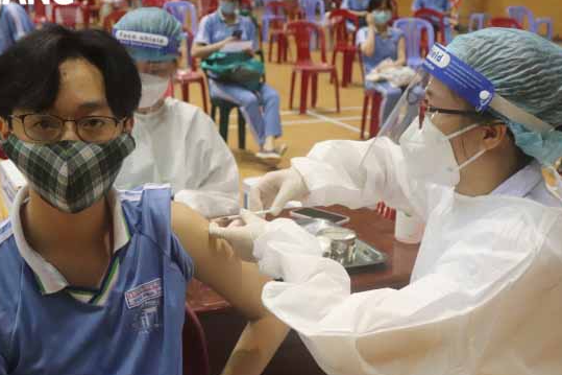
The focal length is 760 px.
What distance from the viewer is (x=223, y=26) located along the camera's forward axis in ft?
18.1

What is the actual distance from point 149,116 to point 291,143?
3.27 meters

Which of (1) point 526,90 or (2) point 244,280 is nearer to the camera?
(1) point 526,90

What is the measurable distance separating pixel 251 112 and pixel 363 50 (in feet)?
5.14

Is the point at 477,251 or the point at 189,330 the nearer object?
the point at 477,251

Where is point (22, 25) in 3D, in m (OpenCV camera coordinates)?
(-2.12, -1.33, 6.17)

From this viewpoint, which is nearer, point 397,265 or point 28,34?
point 28,34

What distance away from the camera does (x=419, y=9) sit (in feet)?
30.8

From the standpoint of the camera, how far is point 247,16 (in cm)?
578

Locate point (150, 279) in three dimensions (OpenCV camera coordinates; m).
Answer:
(-0.23, 0.16, 1.32)

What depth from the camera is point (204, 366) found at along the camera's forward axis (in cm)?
147

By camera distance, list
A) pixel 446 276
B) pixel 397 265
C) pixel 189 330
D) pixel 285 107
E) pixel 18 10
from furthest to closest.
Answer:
pixel 285 107 → pixel 18 10 → pixel 397 265 → pixel 189 330 → pixel 446 276

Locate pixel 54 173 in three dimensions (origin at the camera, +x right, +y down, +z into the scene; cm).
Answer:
(-36, -2, 121)

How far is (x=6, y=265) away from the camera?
3.93ft

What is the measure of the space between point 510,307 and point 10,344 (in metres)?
0.78

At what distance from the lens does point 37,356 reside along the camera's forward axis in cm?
121

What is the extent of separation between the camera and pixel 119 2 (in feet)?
37.0

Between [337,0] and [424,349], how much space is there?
44.8ft

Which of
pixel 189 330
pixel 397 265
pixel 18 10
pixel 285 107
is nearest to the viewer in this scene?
pixel 189 330

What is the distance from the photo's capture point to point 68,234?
50.3 inches

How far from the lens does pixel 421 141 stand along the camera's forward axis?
56.3 inches

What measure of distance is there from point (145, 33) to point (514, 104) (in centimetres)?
167

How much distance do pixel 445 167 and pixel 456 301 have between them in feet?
1.06
